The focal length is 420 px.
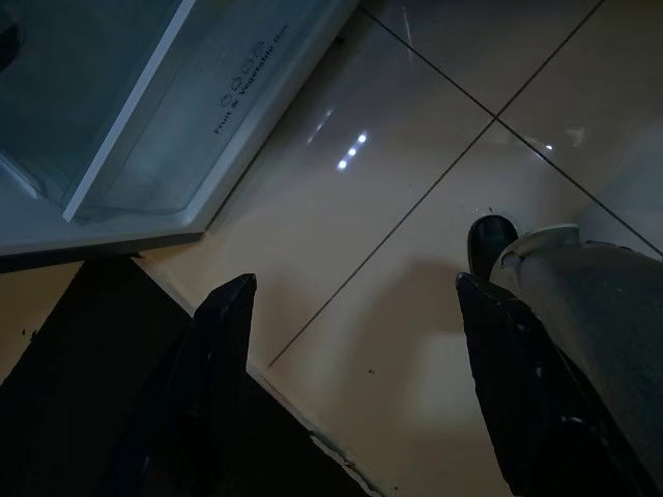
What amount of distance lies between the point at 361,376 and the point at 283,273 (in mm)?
193

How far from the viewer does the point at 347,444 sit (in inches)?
25.40

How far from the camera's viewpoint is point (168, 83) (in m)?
0.38

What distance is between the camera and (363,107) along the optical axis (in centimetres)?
58.8

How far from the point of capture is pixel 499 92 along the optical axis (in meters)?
0.55

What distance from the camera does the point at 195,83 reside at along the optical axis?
0.42 metres

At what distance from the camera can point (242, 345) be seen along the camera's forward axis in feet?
0.32

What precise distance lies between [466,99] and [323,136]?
19.9 cm

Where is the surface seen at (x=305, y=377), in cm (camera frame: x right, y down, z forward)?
(-4.6, 20.0, 65.4)

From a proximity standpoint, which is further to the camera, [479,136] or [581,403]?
[479,136]

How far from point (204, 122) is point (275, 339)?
1.114 feet

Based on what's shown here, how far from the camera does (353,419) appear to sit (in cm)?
64.1

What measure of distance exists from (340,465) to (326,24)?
623 mm

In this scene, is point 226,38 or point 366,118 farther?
point 366,118

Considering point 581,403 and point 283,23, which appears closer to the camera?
point 581,403

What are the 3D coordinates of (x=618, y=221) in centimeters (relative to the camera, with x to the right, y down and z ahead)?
(36.0, -3.4, 53.7)

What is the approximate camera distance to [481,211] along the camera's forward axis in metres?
0.58
